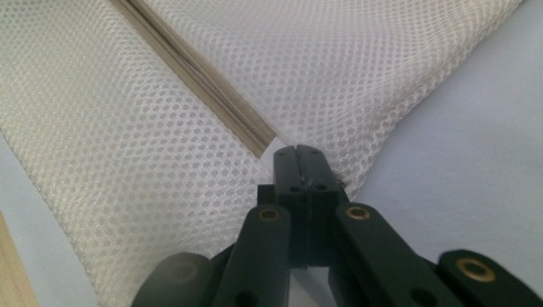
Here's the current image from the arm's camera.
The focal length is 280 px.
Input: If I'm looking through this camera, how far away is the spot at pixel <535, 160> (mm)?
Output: That's 109 mm.
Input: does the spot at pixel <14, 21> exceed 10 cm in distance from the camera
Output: Yes
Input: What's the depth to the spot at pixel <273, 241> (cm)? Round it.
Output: Somewhere near 6 cm.
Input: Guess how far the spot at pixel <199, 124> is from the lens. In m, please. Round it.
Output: Approximately 0.10 m.
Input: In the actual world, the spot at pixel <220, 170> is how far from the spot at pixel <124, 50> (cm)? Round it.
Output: About 9 cm apart.
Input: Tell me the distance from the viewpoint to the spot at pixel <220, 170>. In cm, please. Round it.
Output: Maybe 9 cm.
